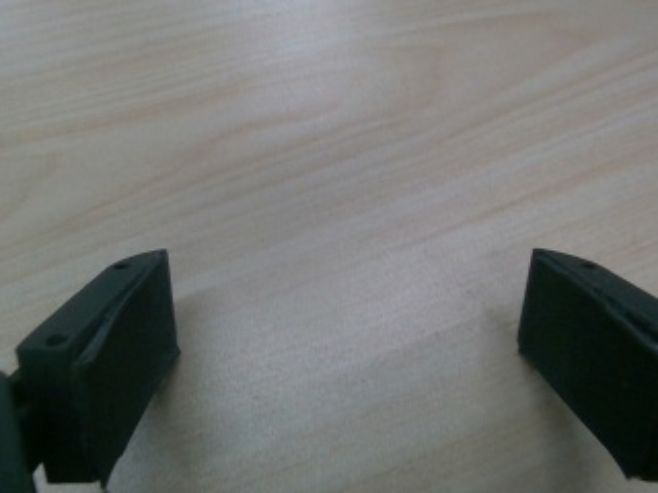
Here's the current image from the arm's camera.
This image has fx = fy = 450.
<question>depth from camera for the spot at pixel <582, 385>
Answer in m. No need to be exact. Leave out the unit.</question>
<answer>0.08</answer>
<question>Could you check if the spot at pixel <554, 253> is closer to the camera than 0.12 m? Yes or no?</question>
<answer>yes</answer>
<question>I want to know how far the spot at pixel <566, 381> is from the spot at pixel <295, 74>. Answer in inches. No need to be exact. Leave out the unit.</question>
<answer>5</answer>
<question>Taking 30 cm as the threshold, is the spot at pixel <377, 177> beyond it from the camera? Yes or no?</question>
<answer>no</answer>
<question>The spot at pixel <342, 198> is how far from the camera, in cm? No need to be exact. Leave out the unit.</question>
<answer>12</answer>
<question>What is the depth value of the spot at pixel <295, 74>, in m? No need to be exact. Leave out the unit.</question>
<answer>0.15</answer>
